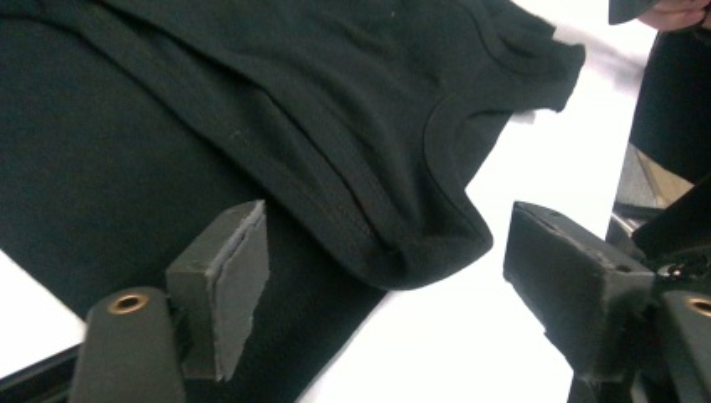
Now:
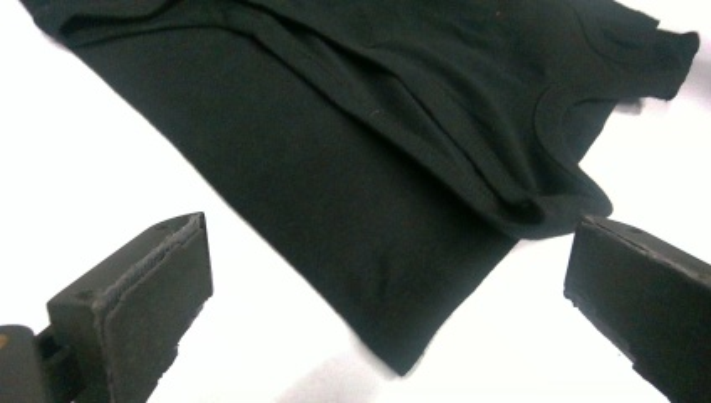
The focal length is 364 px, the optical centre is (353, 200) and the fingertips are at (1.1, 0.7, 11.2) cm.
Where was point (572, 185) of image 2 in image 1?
[453, 219]
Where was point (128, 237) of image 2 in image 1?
out of view
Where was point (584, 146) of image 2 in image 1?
[475, 165]
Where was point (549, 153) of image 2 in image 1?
[435, 178]
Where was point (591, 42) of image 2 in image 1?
[489, 50]
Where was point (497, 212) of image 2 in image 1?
[367, 256]
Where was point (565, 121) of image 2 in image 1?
[457, 137]
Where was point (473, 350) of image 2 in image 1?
out of view
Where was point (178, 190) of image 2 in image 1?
out of view
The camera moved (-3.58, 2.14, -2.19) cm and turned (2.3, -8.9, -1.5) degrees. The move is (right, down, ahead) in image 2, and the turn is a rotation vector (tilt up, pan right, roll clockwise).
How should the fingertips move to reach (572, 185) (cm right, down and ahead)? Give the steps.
Match in image 1: (453, 219)
Lens distortion: small
With the camera's turn undone = (453, 219) rotated by (-2.3, 8.9, 1.5) degrees = (517, 239)
Parallax in x = 517 - 572 = -55 px
Pixels from centre = 517 - 353 = 164 px
Depth = (focal length · move right - pixels from centre · move ahead) / parallax = (364 · (-3.58) - 164 · (-2.19)) / (-55) = (-1303.12 - (-359.16)) / (-55) = -943.96 / (-55) = 17.2 cm
Right of the camera = (x - centre x) · depth / focal length = (572 - 353) · 17.2 / 364 = 10.3 cm
Down from the camera = (y - centre y) · depth / focal length = (185 - 200) · 17.2 / 364 = -0.7 cm
From the fingertips = (right, down, depth) - fingertips = (10.3, -0.7, 17.2) - (1.1, 0.7, 11.2) = (9.2, -1.4, 6.0) cm
Between the fingers? no
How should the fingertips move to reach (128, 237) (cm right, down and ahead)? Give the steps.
Match in image 1: out of view, so can't triangulate
Depth by eye ≈ 13.1 cm
Right of the camera = (x - centre x) · depth / focal length = (128 - 353) · 13.1 / 364 = -8.1 cm
Down from the camera = (y - centre y) · depth / focal length = (237 - 200) · 13.1 / 364 = 1.3 cm
From the fingertips = (right, down, depth) - fingertips = (-8.1, 1.3, 13.1) - (1.1, 0.7, 11.2) = (-9.2, 0.6, 1.9) cm
Between the fingers? no
